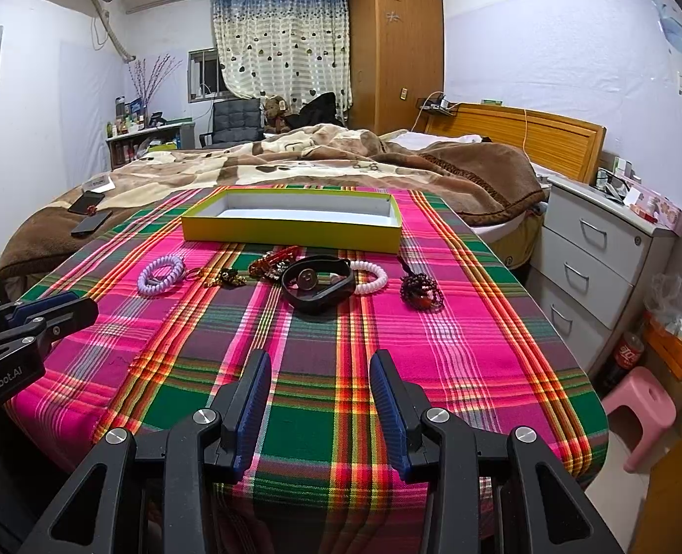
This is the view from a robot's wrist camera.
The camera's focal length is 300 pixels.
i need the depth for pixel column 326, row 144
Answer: 5 ft
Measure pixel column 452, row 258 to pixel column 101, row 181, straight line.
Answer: 4 ft
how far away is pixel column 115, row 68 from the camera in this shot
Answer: 5 ft
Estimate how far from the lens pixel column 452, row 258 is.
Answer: 1 ft
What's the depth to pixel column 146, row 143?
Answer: 7 ft
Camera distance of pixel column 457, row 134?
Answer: 6 ft
